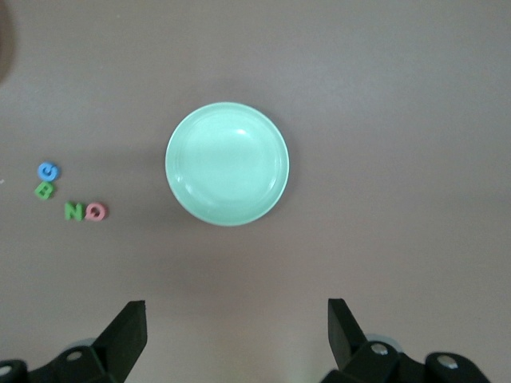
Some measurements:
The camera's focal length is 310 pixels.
In end-effector terms, how much left/right and up/down until the tool tip points at the plate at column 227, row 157 (mm)? left by 35 mm / up by 77 mm
In the approach direction, what's the distance between the fingertips and the plate (mm)? approximately 361 mm
